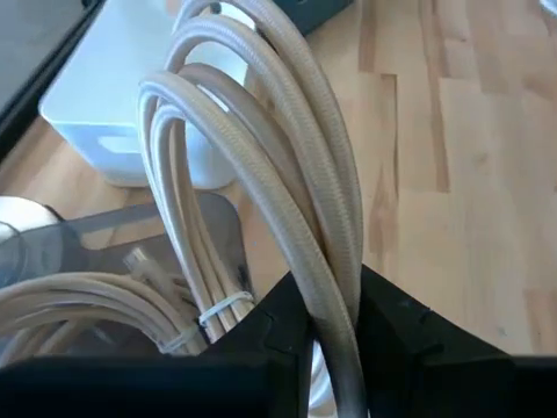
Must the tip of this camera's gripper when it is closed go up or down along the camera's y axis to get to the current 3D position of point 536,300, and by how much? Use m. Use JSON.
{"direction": "down", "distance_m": 0.044}

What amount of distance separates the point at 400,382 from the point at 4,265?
0.897ft

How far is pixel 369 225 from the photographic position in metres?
0.30

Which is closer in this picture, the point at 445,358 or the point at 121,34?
the point at 445,358

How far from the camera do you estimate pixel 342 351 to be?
0.08 metres

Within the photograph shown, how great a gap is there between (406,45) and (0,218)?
1.396 feet

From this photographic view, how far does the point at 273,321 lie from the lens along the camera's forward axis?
70 mm

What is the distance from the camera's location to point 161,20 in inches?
15.36

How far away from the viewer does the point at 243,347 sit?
0.06 meters

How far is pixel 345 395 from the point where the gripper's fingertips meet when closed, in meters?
0.04

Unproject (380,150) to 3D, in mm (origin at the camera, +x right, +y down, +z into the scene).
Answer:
(93, -54, 341)

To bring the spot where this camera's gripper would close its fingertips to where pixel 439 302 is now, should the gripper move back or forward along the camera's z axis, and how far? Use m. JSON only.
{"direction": "forward", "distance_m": 0.151}

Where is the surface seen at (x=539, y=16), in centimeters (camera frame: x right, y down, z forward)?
(31.9, -23.5, 44.2)

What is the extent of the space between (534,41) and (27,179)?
552mm

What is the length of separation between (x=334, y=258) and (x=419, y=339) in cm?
2.3

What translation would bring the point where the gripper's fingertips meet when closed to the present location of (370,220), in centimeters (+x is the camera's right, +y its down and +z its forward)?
(5.9, -1.1, 19.2)

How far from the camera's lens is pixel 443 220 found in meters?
0.30

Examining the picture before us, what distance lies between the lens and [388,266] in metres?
0.28

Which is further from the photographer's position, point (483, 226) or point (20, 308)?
point (483, 226)

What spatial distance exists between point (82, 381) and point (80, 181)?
13.63 inches

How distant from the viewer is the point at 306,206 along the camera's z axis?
0.08m

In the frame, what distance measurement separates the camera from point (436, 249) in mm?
282

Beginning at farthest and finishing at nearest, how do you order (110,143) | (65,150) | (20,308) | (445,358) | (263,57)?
(65,150) → (110,143) → (20,308) → (263,57) → (445,358)

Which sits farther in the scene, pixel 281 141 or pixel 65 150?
pixel 65 150

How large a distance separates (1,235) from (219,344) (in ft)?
0.88

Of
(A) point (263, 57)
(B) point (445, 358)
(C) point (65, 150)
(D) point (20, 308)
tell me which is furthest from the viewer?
(C) point (65, 150)

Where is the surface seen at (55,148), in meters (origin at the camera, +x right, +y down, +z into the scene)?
(-0.213, -0.058, 0.368)
